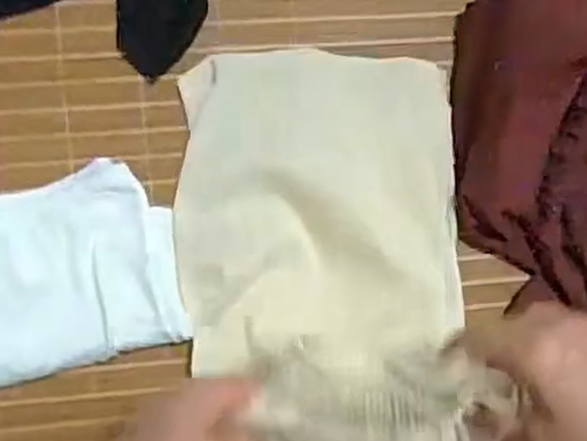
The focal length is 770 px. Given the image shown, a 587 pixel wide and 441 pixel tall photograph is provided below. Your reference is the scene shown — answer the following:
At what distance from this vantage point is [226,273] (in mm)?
602

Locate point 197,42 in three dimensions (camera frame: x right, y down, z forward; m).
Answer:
(-0.075, -0.140, 0.623)

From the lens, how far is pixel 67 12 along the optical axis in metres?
0.620

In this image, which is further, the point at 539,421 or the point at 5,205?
the point at 5,205

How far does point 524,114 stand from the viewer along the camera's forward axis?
0.605 meters

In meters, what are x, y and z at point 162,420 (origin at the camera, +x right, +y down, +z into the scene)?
(-0.109, 0.167, 0.641)

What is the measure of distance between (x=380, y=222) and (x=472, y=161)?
3.53 inches

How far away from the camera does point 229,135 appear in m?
0.613

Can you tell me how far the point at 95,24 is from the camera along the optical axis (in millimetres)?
622

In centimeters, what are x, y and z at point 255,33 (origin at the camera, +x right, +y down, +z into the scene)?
(-3.0, -14.9, 62.8)

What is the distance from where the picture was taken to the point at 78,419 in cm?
62.6

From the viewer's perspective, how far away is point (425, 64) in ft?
2.071

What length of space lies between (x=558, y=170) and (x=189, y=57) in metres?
0.304

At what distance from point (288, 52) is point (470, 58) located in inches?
5.73

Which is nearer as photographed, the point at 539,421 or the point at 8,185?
the point at 539,421

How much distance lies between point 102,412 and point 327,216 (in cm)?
24.3

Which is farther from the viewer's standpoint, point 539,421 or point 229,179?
point 229,179

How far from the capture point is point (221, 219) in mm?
607

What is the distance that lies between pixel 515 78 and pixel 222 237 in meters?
0.261

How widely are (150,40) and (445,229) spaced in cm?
27.8

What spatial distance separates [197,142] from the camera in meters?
0.615
